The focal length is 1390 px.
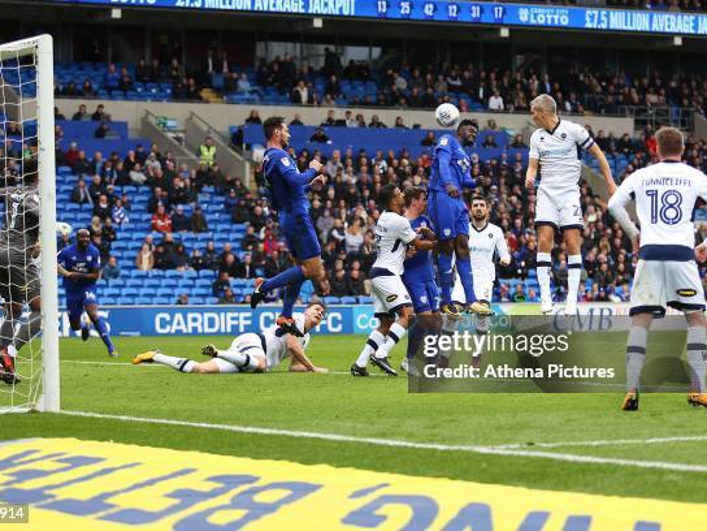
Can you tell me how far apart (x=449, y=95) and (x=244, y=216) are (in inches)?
517

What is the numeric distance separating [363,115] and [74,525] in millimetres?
36912

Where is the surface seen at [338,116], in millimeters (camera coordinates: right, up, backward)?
(-461, 4592, -42841)

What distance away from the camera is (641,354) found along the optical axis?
33.6 feet

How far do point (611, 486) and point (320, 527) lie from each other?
1.49m

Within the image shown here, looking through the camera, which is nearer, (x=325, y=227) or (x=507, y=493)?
(x=507, y=493)

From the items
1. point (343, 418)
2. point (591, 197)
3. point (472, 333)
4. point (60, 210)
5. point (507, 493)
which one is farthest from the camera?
point (591, 197)

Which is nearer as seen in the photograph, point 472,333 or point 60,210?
point 472,333

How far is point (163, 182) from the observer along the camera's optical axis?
34663 millimetres

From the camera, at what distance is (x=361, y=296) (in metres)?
33.5

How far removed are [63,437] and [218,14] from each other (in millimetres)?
35255

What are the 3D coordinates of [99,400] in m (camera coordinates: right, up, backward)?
(-2.25, -1.19, -12.25)

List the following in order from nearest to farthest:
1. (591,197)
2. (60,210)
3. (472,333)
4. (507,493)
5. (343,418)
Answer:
1. (507,493)
2. (343,418)
3. (472,333)
4. (60,210)
5. (591,197)

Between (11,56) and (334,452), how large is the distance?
5605 mm

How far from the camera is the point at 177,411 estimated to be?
36.2ft

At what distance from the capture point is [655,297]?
1025cm

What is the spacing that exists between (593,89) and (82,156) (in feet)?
71.1

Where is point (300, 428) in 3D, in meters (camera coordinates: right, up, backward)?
(-0.36, -1.12, -9.49)

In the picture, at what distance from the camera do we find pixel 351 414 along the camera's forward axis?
34.4 ft

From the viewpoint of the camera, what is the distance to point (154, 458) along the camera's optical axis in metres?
7.91

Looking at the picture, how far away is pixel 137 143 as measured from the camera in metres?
36.8

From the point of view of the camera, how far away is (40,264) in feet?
37.1

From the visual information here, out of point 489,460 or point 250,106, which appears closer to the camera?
point 489,460
